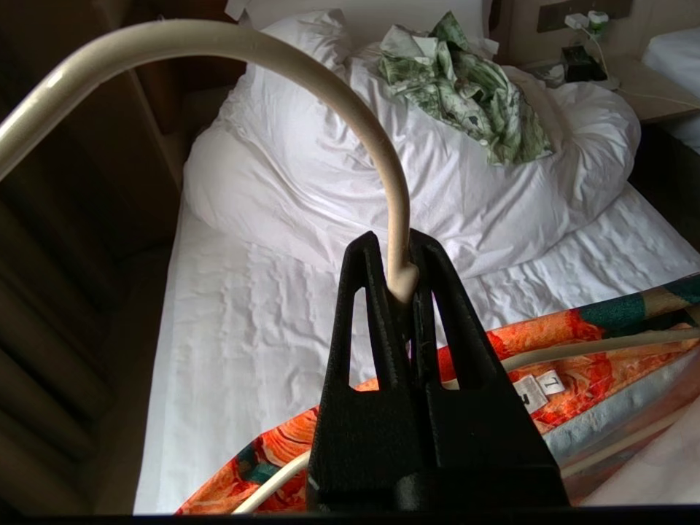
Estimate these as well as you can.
camera to the green leafy cloth at (460, 79) distance pls Around 95.7 centimetres.
camera to the point at (188, 261) distance pls Around 122.0 centimetres.
camera to the point at (424, 63) distance pls Around 95.9 centimetres.
camera to the point at (684, 126) distance pls Around 175.1 centimetres.
camera to the point at (108, 415) distance pls Around 160.4 centimetres.
